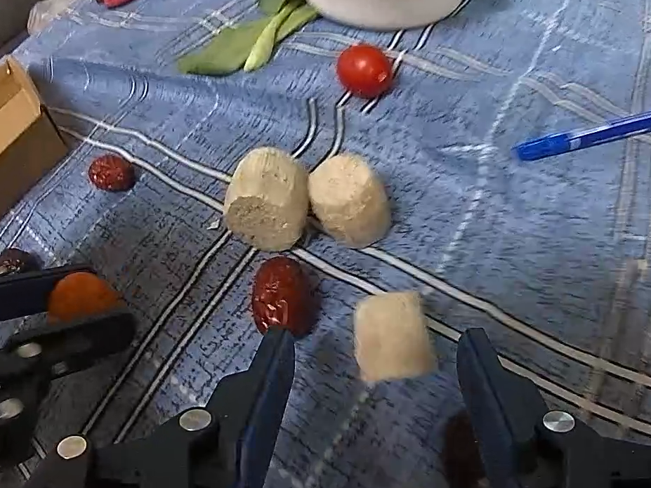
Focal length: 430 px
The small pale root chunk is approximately 0.023 m in width.
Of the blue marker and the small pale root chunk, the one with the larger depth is the blue marker.
